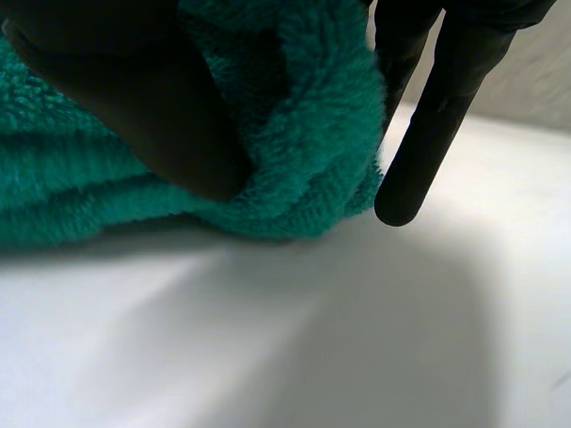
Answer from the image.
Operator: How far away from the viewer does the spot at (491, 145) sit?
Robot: 404 mm
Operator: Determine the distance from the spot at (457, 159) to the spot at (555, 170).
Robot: 92 mm
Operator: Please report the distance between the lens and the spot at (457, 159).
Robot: 322 mm
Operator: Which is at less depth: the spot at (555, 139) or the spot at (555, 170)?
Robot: The spot at (555, 170)
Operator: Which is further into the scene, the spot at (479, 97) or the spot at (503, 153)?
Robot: The spot at (479, 97)
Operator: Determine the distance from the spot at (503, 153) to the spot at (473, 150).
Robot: 30 mm
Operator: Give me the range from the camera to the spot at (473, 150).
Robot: 366 mm
